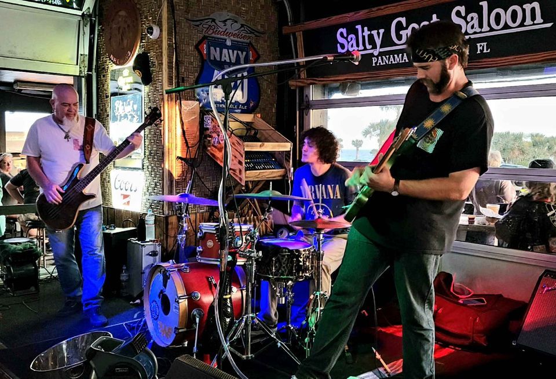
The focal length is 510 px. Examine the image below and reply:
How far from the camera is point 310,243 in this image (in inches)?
151

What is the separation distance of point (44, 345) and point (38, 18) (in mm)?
3697

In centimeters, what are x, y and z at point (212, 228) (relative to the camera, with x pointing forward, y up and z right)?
(388, -29, -50)

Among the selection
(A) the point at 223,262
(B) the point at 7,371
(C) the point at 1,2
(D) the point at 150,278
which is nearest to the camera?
(A) the point at 223,262

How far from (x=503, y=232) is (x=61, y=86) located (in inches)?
156

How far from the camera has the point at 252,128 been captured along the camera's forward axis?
18.2 ft

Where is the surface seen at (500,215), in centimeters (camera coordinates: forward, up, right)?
(448, -23, 195)

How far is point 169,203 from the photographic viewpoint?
514 centimetres

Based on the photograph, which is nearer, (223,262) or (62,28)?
(223,262)

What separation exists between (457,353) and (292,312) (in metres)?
1.37

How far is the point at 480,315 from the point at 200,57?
3623 millimetres

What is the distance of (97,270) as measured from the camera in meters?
4.42

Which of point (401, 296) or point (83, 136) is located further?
point (83, 136)

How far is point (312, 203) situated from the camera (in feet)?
14.1

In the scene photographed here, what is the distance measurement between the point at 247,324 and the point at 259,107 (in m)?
3.07

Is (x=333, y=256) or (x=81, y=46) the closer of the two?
(x=333, y=256)

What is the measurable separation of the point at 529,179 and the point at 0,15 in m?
5.43

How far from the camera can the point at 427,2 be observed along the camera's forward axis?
4504mm

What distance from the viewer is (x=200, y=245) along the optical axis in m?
3.95

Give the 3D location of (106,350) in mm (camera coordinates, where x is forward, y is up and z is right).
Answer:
(2955, -934, -991)

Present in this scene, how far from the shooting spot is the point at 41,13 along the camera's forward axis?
18.5 ft

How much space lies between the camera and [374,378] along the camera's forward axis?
10.6ft

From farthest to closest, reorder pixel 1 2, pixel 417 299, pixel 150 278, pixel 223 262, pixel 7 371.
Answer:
pixel 1 2 > pixel 150 278 > pixel 7 371 > pixel 223 262 > pixel 417 299
